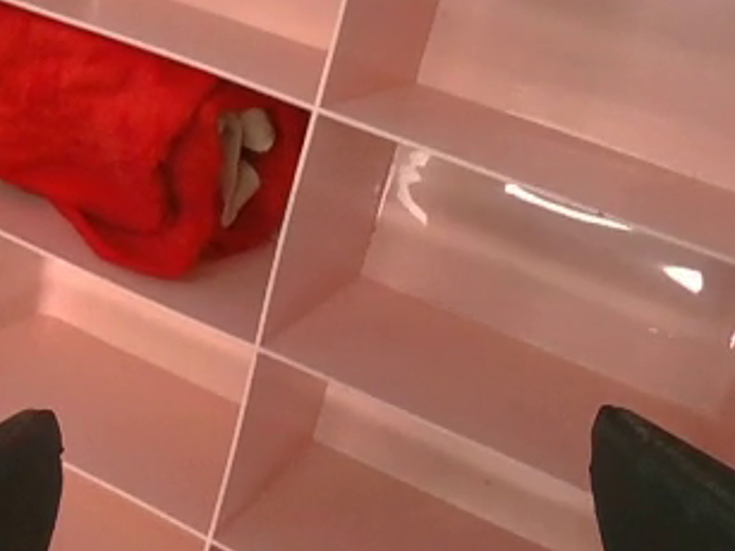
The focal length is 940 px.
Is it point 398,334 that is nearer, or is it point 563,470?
point 563,470

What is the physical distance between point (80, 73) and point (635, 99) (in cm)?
13.8

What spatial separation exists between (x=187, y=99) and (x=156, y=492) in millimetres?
110

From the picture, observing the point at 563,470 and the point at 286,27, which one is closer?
the point at 563,470

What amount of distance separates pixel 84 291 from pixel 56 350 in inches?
0.98

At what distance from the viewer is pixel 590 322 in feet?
0.862

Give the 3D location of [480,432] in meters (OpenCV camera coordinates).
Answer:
(0.025, 0.036, 0.214)

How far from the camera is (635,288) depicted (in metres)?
0.256

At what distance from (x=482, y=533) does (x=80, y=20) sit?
182 mm

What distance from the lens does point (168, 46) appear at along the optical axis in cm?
21.8

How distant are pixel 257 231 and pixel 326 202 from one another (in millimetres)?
51

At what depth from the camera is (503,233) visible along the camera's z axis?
265 millimetres

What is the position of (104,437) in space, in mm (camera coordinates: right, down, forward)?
(-78, 48, 273)

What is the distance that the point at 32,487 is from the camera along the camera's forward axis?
0.427 feet

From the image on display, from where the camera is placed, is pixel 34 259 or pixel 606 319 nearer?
pixel 606 319

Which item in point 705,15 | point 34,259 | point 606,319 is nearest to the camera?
point 705,15

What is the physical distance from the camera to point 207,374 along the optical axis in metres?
0.314

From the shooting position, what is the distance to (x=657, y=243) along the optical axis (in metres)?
0.251

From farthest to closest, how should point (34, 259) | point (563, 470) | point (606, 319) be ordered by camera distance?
1. point (34, 259)
2. point (606, 319)
3. point (563, 470)

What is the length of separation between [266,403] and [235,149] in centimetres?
6.7

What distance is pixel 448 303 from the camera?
27.7 centimetres

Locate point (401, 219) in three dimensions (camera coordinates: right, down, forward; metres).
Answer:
(0.009, -0.016, 0.275)

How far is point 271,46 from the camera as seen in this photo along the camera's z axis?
0.254 m
